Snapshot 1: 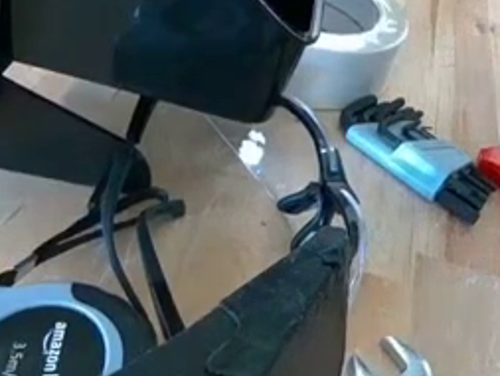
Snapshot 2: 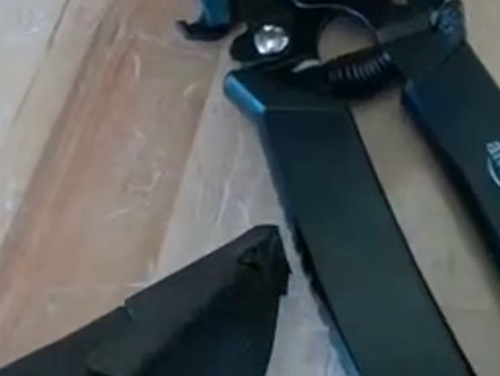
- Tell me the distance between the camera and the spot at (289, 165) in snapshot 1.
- 303 millimetres
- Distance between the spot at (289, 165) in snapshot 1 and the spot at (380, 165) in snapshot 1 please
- 47 millimetres
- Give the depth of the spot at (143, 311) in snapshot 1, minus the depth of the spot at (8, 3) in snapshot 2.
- 81 millimetres
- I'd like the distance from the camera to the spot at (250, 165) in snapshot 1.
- 298 millimetres
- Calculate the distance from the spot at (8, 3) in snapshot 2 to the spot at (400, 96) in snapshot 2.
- 89 millimetres
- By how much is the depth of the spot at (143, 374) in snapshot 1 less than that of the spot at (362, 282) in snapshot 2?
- 40 millimetres
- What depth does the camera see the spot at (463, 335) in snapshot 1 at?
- 245 millimetres
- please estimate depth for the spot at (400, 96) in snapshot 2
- 120 millimetres
